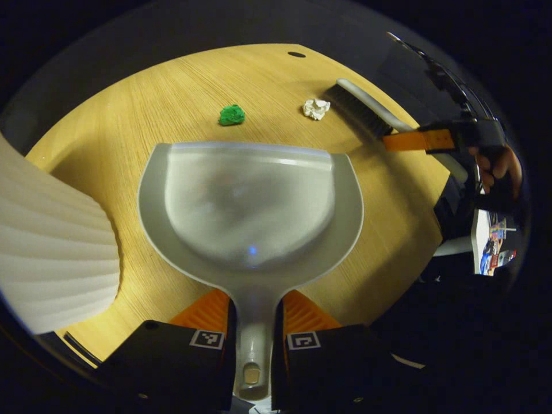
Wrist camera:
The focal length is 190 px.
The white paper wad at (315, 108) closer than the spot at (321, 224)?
no
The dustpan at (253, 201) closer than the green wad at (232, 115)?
yes
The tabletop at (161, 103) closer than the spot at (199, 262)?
no
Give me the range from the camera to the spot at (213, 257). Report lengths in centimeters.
14.1 cm
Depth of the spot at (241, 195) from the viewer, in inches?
6.4 in
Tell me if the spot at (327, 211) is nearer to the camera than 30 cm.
yes
